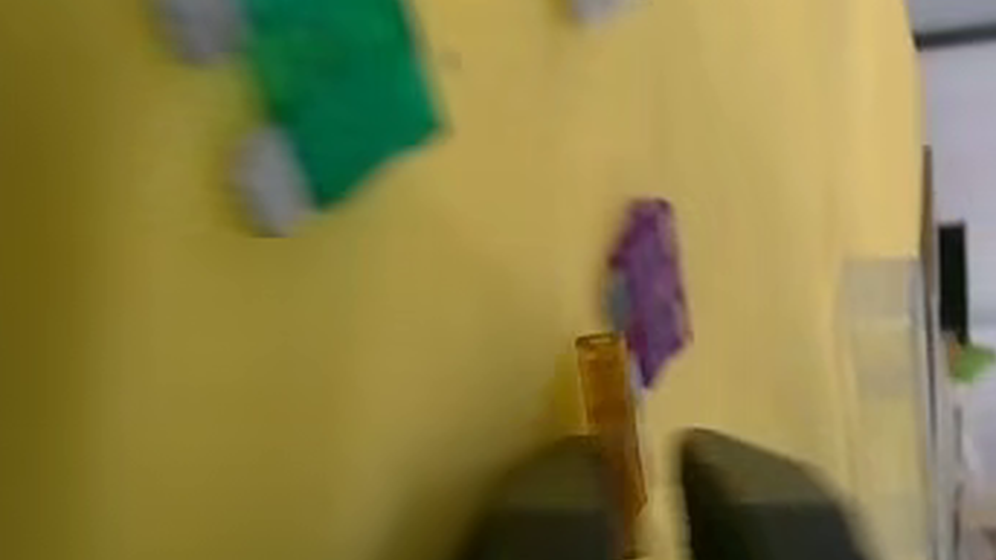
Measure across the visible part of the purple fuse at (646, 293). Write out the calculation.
Real size ~ 2.0 cm
Edges: (633, 202), (659, 374)
Size in pixels = sqrt((659 - 633)**2 + (374 - 202)**2) = 174 px
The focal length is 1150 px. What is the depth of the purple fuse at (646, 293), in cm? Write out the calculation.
Depth = focal length * real size / size in pixels = 1150 * 2.0 / 174 = 13.2 cm
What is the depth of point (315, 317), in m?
0.07
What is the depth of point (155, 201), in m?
0.06
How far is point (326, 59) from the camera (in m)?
0.07
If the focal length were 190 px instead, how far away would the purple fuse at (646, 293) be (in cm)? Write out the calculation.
Depth = focal length * real size / size in pixels = 190 * 2.0 / 174 = 2.2 cm
